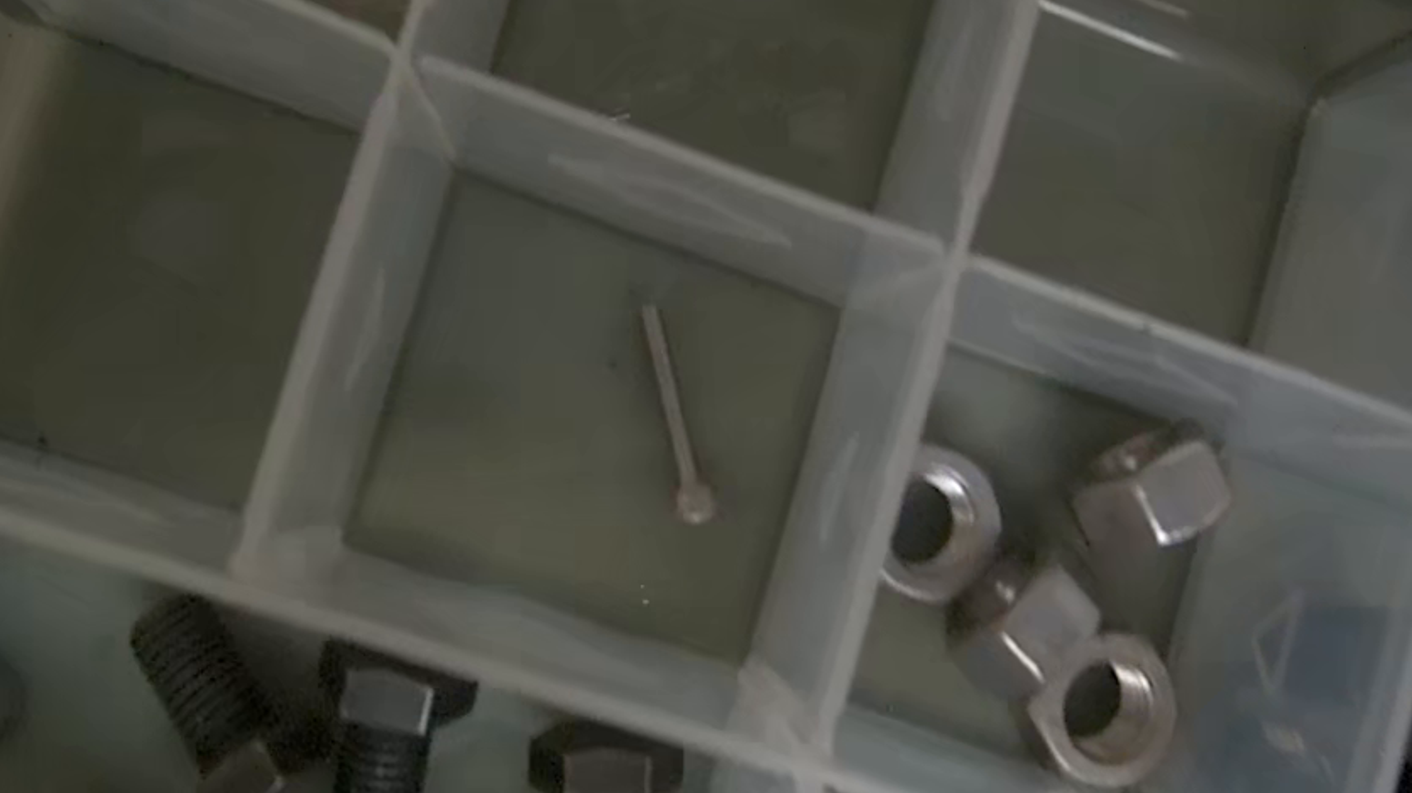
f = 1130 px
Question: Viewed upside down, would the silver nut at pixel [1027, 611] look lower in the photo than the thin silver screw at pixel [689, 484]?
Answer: no

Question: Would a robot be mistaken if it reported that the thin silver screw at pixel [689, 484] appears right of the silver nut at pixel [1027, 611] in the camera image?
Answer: yes

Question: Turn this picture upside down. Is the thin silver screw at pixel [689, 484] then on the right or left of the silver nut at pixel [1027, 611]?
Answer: right

